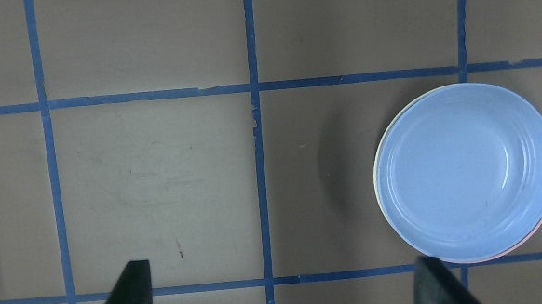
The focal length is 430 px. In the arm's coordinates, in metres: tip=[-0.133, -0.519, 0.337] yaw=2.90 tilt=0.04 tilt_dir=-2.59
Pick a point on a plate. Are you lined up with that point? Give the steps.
Plate: pixel (458, 163)
Where the gripper would land: (251, 137)
Gap right in the image ~ 0.245 m
Gap up in the image ~ -0.037 m
Image right, in the arm's axes = (cos(yaw), sin(yaw)) = (cos(2.90), sin(2.90)) = (-0.971, 0.239)
Image up, in the arm's axes = (-sin(yaw), cos(yaw)) = (-0.239, -0.971)
Move = gap right * image right + gap up * image up = 0.245 * (-0.971, 0.239) + (-0.037) * (-0.239, -0.971) = (-0.229, 0.094) m
Target = tip + move = (-0.133, -0.519) + (-0.229, 0.094) = (-0.362, -0.425) m
Length of the move = sqrt((-0.229)**2 + 0.094**2) = 0.248 m
Lined up (within 0.02 m)? 0.248 >= 0.02, so no
